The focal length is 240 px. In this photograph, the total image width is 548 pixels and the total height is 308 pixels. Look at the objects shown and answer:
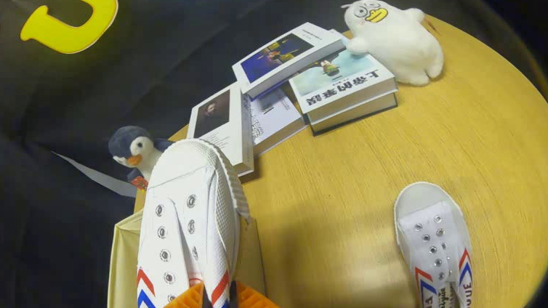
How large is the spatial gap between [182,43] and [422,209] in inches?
29.71

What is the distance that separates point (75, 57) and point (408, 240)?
0.968 metres

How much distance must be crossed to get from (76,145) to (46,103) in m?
0.287

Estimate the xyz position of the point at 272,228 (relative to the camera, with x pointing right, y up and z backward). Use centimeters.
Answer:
(0.0, -14.1, -38.1)

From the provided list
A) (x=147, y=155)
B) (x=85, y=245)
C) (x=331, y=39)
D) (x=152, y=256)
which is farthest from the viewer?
(x=85, y=245)

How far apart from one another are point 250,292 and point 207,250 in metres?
0.037

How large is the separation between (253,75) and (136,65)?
1.467 ft

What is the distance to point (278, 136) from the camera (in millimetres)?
464

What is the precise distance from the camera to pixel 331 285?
0.913 ft

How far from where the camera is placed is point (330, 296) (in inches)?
10.62

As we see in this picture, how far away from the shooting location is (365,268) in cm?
27.1

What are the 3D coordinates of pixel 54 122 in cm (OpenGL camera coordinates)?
(-85.9, 20.3, -66.2)

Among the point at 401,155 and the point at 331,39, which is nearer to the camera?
the point at 401,155

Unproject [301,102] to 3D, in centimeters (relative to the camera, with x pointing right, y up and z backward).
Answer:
(4.9, 10.0, -39.9)

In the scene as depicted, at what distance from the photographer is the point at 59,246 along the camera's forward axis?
583 mm

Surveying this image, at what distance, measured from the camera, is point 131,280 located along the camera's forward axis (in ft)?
0.951

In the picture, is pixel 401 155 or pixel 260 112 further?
pixel 260 112

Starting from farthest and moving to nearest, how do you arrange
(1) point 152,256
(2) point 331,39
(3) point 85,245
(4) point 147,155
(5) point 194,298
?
(3) point 85,245
(4) point 147,155
(2) point 331,39
(1) point 152,256
(5) point 194,298

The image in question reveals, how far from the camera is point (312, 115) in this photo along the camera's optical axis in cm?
38.5

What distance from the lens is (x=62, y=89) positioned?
58.3 centimetres

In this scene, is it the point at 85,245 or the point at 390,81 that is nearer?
the point at 390,81

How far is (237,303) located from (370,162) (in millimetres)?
315

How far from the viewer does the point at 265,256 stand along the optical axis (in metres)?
0.355
